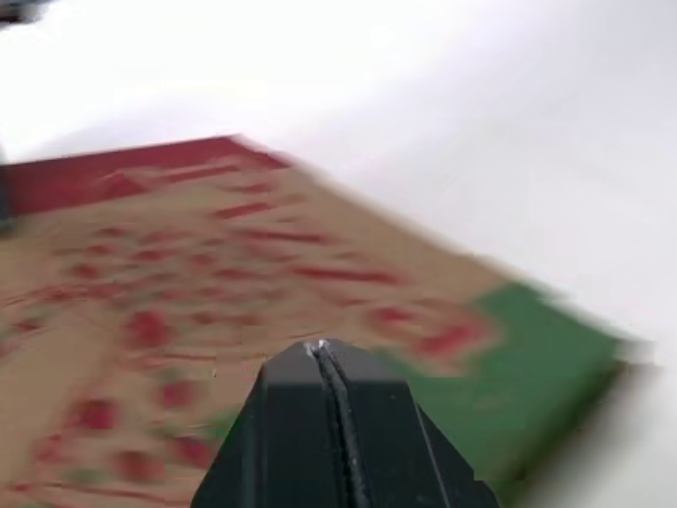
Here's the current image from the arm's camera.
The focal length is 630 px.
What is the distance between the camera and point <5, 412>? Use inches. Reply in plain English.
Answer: It's 5.3 inches away.
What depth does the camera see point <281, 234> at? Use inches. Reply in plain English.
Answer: Somewhere near 9.2 inches.
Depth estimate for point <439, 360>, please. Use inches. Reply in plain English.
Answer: Estimated at 6.9 inches.
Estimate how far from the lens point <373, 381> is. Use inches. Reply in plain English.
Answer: Looks like 3.0 inches.
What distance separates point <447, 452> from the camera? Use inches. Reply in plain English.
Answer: I'd estimate 2.7 inches.
